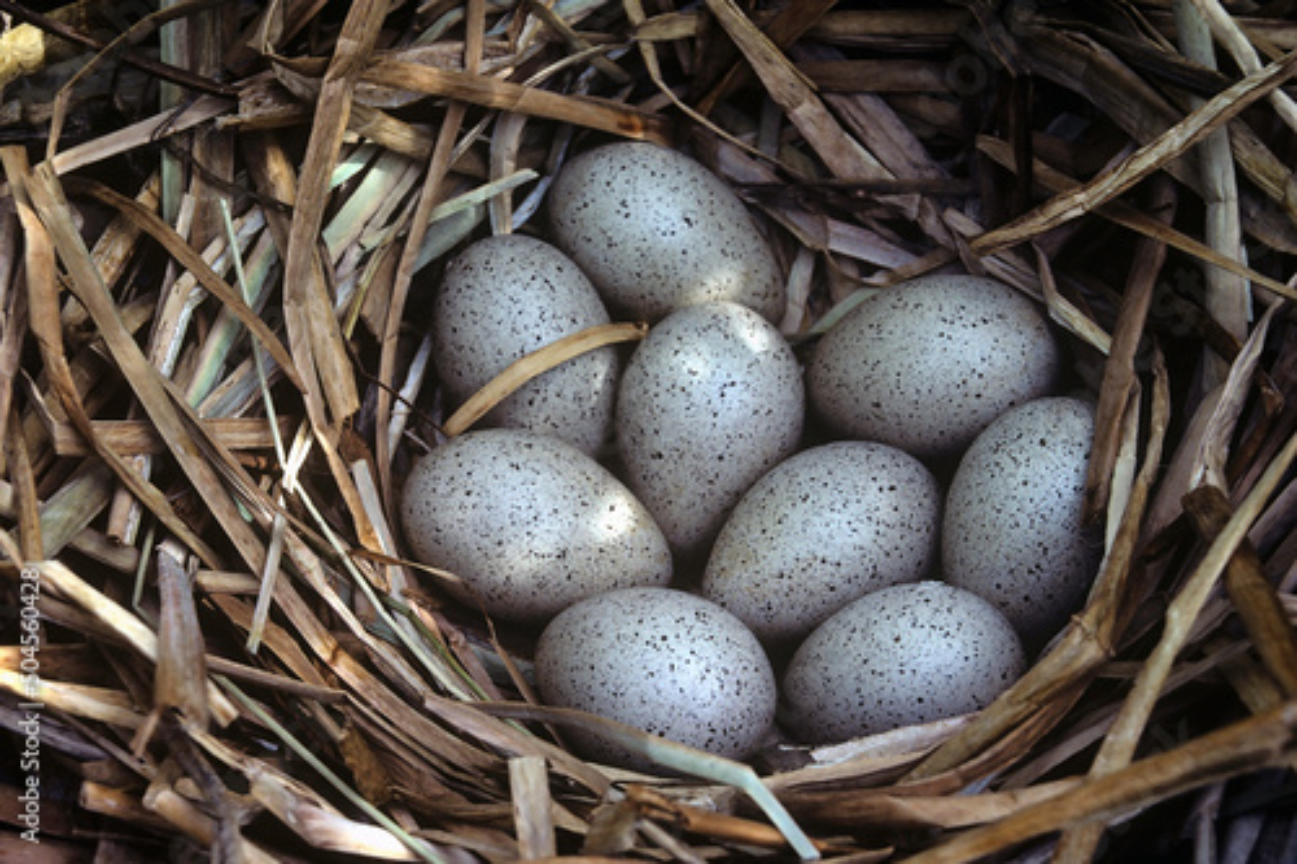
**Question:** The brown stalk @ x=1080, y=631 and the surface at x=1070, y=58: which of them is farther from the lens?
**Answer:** the surface at x=1070, y=58

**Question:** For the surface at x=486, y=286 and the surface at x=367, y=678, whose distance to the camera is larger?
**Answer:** the surface at x=486, y=286

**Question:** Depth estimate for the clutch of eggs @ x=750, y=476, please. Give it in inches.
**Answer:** 14.2 inches

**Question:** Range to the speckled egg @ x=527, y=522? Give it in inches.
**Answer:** 13.4 inches

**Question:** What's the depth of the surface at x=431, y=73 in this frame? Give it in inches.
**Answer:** 13.8 inches

